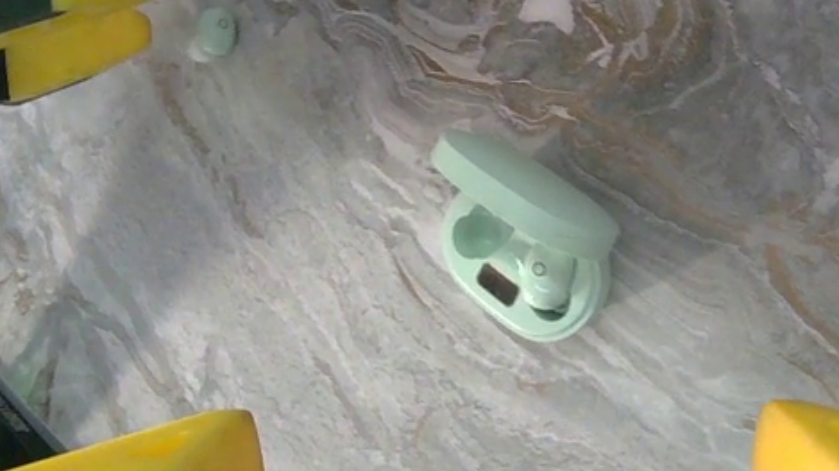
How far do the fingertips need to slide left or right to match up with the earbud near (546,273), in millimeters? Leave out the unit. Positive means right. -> +13
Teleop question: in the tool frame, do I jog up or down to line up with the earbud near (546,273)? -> down
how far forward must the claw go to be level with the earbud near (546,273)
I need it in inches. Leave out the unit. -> 4.1
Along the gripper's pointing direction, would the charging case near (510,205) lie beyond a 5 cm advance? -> Yep.
